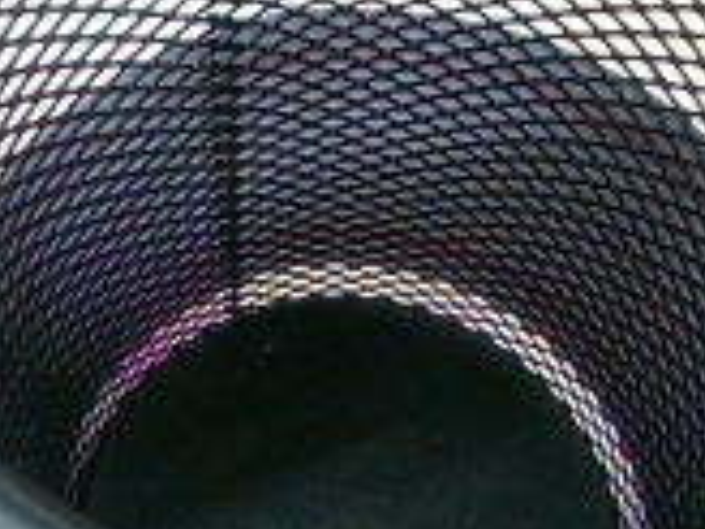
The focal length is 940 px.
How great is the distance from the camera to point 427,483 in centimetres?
13.8

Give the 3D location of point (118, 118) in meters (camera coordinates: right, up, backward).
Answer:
(-0.030, 0.019, -0.118)

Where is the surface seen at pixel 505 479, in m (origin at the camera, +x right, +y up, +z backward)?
(0.023, -0.032, -0.140)

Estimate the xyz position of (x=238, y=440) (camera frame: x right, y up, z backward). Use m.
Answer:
(-0.018, -0.027, -0.142)

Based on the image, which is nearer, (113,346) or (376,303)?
(113,346)

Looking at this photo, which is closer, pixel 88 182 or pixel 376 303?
pixel 88 182

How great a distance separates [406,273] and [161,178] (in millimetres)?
47

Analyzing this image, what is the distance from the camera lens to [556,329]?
0.485 ft

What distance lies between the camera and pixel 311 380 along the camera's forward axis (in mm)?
151

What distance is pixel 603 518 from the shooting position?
0.136 meters

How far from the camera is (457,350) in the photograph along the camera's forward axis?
0.513 ft

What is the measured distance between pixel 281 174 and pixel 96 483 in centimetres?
5.4

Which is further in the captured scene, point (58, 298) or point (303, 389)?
point (303, 389)

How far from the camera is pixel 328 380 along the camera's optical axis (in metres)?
0.151

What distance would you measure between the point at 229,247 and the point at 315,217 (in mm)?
14

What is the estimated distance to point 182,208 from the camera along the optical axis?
13.6 cm

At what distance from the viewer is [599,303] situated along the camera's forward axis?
0.454 ft

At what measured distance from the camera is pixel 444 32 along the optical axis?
128 mm

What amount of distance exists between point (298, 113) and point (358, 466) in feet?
0.174
